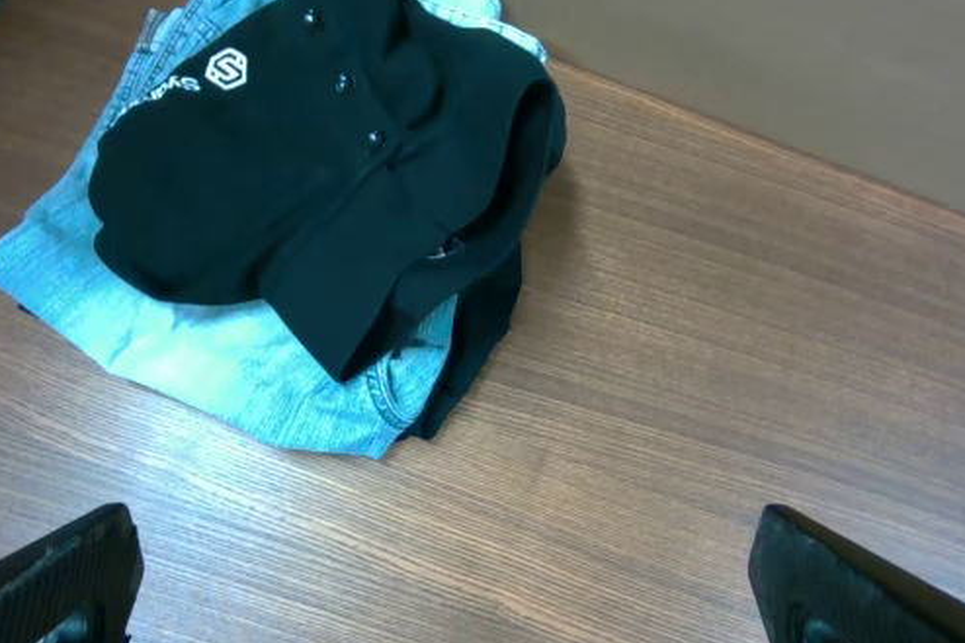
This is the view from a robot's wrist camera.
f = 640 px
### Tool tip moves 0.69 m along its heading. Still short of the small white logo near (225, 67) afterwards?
no

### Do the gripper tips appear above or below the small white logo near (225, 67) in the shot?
In the shot, the gripper tips are below the small white logo near (225, 67).

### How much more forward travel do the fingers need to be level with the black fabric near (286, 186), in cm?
It's 26.1 cm.

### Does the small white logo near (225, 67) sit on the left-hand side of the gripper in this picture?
yes

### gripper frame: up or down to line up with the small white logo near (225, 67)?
Shift up.

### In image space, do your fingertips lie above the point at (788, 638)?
Yes.

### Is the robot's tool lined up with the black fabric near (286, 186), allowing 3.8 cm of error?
no

